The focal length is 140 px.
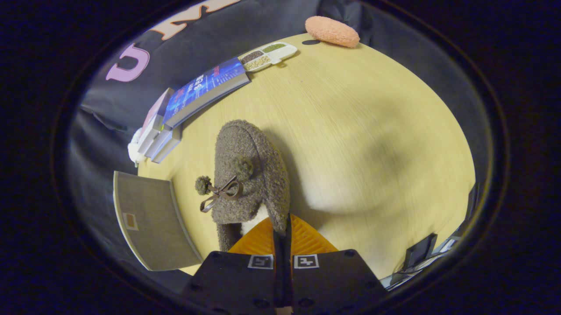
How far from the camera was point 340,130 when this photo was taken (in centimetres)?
18.7

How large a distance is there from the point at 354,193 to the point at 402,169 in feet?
0.25

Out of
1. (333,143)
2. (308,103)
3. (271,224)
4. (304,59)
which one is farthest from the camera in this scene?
(304,59)

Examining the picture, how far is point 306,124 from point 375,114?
4.30 inches

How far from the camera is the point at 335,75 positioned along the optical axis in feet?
0.70

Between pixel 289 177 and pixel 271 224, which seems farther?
pixel 289 177

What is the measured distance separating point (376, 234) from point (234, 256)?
168mm

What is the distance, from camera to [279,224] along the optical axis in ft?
0.37

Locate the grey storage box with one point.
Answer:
(150, 221)

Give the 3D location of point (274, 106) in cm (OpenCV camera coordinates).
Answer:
(-1.7, -11.6, 24.0)

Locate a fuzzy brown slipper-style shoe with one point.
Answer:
(250,175)

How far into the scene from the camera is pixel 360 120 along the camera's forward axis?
17.8 cm

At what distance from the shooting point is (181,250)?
206mm

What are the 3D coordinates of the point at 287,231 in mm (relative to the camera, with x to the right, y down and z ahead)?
(3, 68, 112)

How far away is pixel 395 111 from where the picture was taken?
0.16 meters

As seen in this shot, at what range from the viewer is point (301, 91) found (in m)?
0.23

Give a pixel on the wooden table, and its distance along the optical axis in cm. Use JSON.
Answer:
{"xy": [359, 131], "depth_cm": 17.6}

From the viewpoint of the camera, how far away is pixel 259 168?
132mm

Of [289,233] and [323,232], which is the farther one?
[323,232]

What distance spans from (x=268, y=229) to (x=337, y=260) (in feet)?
0.23
